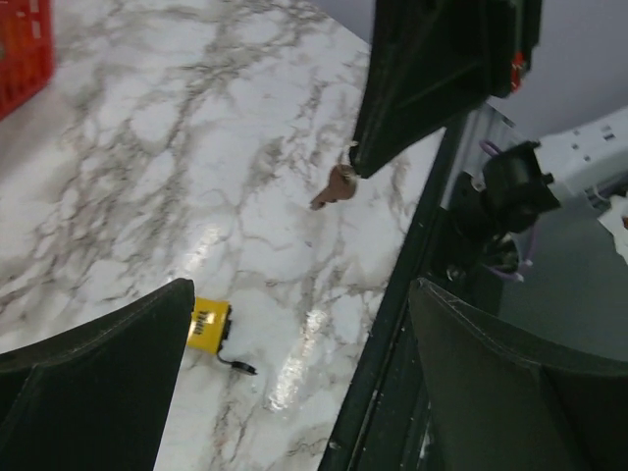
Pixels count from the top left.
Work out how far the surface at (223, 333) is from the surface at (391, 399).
About 195 mm.

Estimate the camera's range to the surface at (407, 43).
About 172 mm.

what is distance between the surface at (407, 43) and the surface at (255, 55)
About 434 mm.

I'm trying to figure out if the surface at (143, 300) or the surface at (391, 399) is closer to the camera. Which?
The surface at (143, 300).

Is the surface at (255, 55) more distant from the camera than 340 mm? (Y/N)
Y.

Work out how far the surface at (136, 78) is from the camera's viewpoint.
About 454 mm.

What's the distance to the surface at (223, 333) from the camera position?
About 345 mm.

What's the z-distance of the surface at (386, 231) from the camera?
About 503 mm.

